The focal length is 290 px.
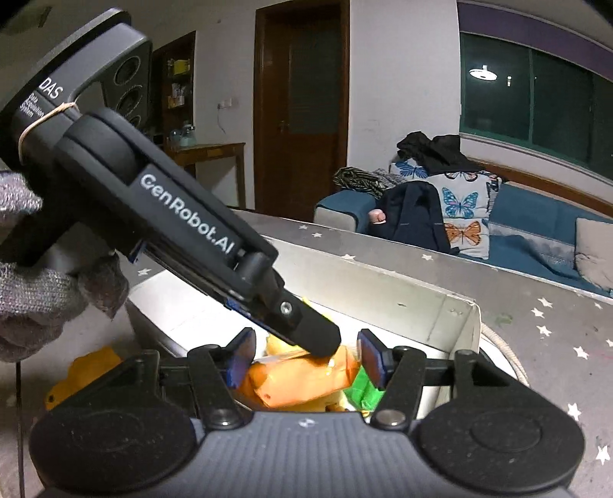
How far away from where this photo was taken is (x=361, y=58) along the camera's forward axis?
162.4cm

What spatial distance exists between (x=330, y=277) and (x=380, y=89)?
1907 millimetres

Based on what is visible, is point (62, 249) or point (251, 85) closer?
point (62, 249)

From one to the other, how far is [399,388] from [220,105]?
2.88m

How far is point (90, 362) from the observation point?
179 millimetres

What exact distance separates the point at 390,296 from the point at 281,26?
2.71 metres

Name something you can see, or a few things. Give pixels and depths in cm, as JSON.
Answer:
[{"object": "box", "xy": [460, 318], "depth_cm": 24.9}]

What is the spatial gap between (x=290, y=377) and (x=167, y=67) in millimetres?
3774

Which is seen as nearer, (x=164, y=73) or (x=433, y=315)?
(x=433, y=315)

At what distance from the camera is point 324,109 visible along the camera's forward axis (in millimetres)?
2104

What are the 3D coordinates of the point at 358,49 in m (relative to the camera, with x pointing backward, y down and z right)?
(-1.600, -1.566, 0.368)

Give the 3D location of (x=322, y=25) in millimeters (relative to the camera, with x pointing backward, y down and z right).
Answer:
(-1775, -2039, 126)

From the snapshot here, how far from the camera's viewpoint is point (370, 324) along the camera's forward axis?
1.018 ft

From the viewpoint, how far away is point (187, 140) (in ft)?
7.76

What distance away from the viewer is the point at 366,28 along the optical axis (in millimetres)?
1491

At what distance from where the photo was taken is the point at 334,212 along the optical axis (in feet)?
4.17

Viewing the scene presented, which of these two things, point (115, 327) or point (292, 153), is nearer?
point (115, 327)

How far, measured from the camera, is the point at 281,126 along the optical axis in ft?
7.75
